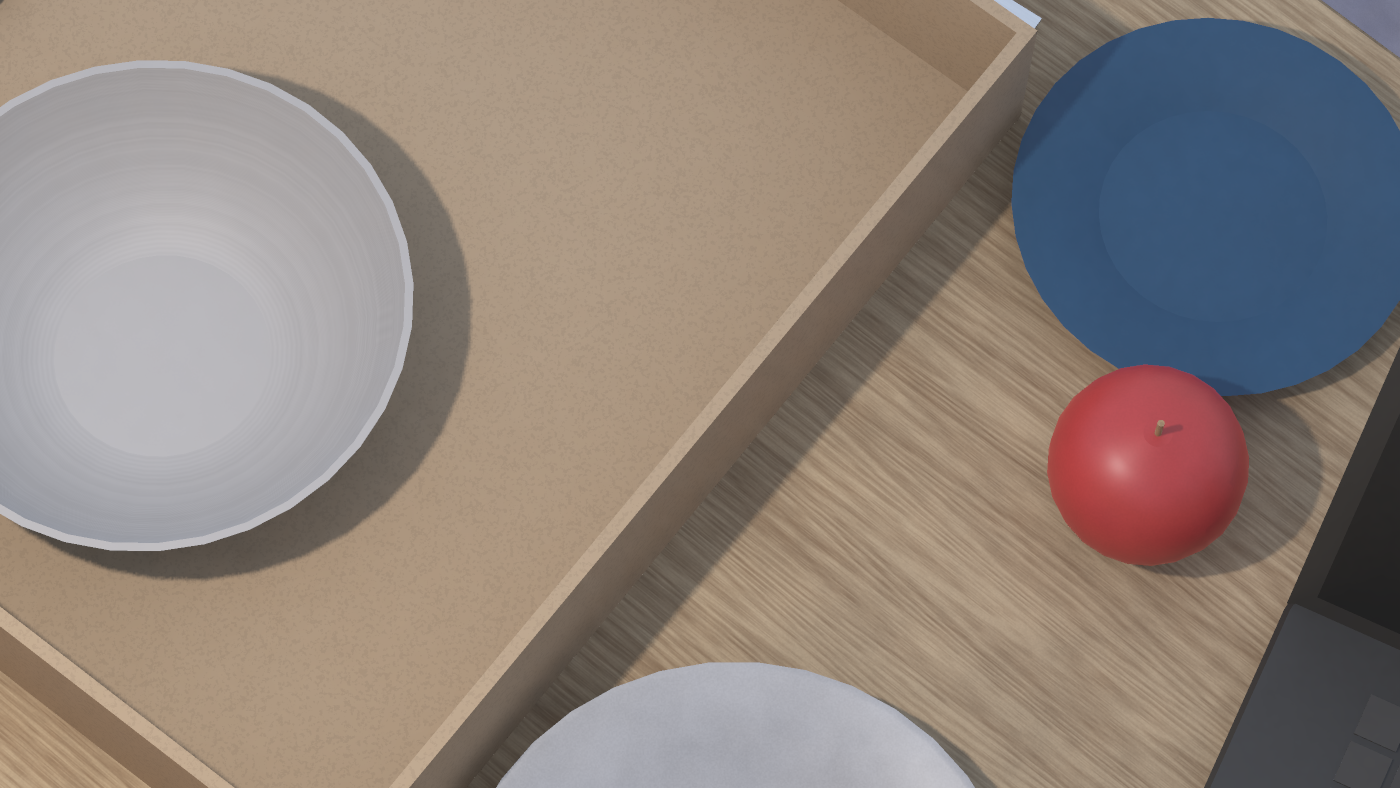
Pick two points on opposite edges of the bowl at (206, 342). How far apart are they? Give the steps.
True span ≈ 18.0 cm
Edges: (206, 543), (207, 65)
Apparent span = √((207 - 206)² + (543 - 65)²) = 478 px
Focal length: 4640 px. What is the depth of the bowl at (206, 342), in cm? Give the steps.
Distance = focal length · true span / apparent span = 4640 · 18.0 / 478 = 174.7 cm
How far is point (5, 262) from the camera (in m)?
1.689
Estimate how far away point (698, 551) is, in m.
1.675
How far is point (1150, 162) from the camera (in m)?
1.728
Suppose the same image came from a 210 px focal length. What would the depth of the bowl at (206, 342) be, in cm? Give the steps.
Distance = focal length · true span / apparent span = 210 · 18.0 / 478 = 7.9 cm
